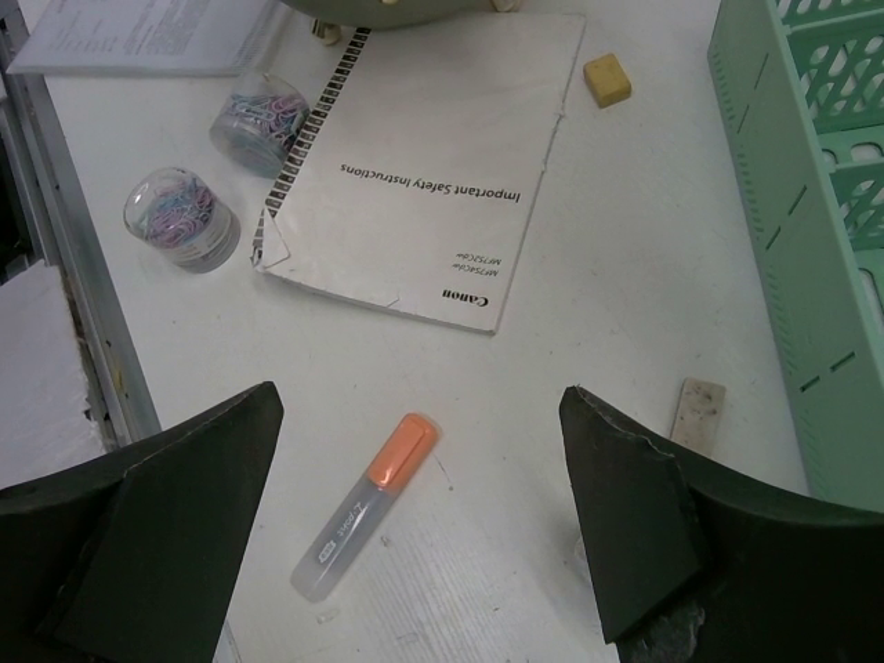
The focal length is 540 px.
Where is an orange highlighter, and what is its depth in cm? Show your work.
Location: (326, 560)
Edges: (301, 595), (427, 421)
Size in the image = √((427 − 301)² + (595 − 421)²) = 215 px
Actual size ≈ 12.3 cm
Distance from the camera = focal length × actual size / size in the image = 540 × 12.3 / 215 = 30.9 cm
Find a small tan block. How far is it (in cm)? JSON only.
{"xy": [609, 83], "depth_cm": 36.3}
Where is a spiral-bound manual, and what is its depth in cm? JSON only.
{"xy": [401, 200], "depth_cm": 37.7}
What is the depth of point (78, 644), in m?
0.072
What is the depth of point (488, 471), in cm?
30.7
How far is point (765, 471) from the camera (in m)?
0.274
